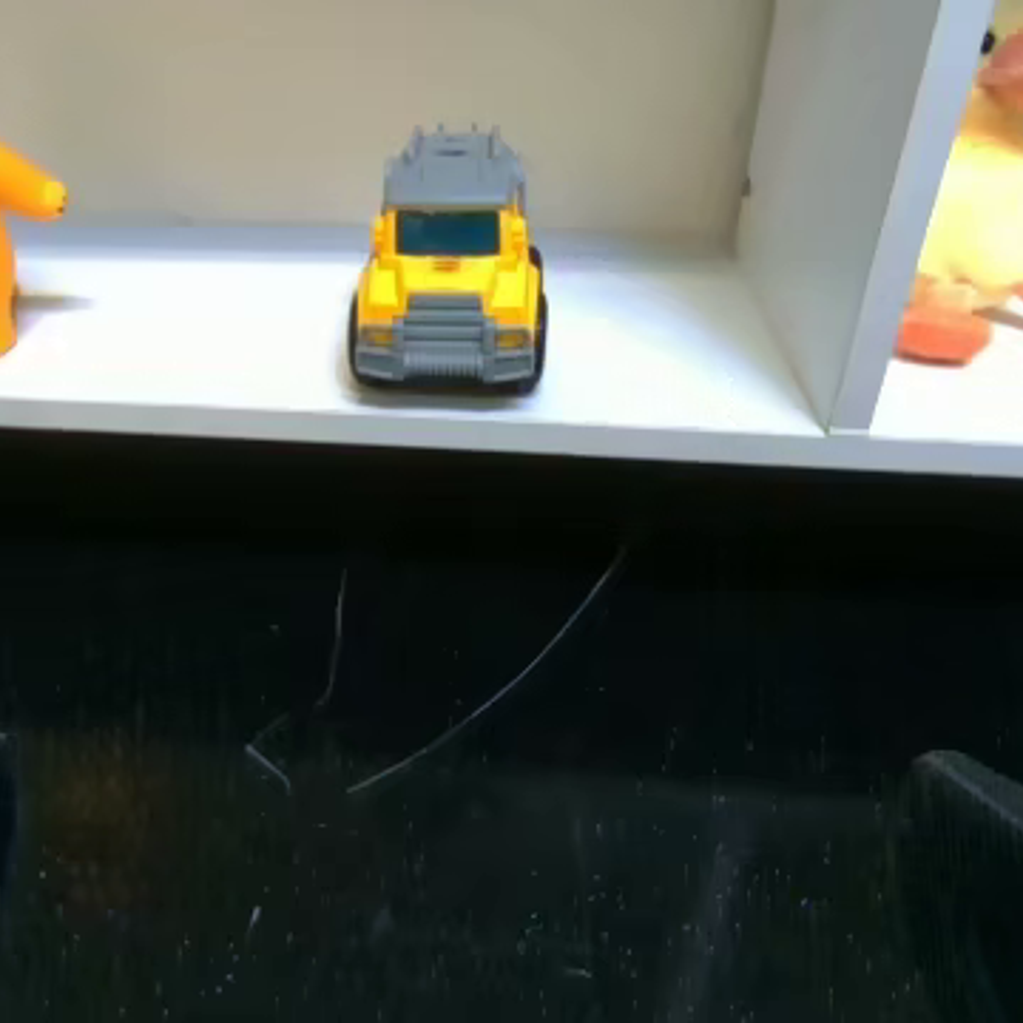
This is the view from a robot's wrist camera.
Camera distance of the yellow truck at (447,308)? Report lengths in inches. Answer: 10.8 in
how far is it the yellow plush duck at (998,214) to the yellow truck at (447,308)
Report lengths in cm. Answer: 20.3 cm
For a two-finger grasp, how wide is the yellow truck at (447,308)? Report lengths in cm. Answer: 5.2 cm
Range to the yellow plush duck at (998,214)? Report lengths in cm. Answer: 31.7 cm
